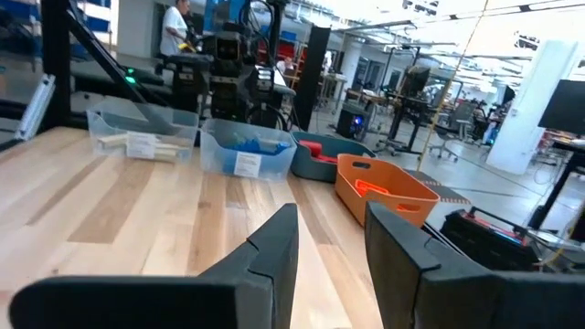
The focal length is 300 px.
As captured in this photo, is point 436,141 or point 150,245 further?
point 436,141

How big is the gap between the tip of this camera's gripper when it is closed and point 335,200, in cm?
51.2

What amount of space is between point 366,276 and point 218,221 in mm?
227

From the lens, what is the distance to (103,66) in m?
0.622

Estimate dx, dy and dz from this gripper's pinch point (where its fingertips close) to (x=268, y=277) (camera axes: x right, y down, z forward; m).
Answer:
(-0.017, 0.005, -0.048)

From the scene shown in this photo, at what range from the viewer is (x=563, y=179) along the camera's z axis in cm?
282.0

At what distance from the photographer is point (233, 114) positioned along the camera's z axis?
2.380 feet

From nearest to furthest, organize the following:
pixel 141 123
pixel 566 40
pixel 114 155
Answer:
pixel 114 155 < pixel 141 123 < pixel 566 40

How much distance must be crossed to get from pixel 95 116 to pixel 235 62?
27.1cm

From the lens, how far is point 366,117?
4.980m

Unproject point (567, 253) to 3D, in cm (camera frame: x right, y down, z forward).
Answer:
(241.7, 79.0, 262.4)

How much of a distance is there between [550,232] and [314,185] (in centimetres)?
356.3

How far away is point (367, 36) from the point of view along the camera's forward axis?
16.775ft

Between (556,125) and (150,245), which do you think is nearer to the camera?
(150,245)

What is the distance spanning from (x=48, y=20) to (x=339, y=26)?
5096mm

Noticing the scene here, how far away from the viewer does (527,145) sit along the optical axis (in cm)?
486.5

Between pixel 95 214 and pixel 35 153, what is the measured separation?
230 millimetres

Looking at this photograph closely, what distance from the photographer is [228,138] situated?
71.7cm

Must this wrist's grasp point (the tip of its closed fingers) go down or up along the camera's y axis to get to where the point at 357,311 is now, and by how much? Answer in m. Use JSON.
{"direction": "down", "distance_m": 0.147}

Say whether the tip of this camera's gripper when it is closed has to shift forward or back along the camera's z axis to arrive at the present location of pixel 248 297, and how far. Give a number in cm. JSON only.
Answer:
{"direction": "back", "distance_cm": 6.4}

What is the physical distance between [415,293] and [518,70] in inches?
245.68

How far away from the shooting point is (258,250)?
0.228 feet

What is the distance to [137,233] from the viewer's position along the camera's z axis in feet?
1.215

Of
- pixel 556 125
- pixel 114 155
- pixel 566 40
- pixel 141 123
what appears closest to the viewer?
pixel 114 155

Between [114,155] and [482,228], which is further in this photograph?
[482,228]

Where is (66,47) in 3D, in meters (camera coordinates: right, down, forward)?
(-0.471, -0.239, 0.593)

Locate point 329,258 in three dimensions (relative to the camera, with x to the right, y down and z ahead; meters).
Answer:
(0.045, 0.131, 0.418)
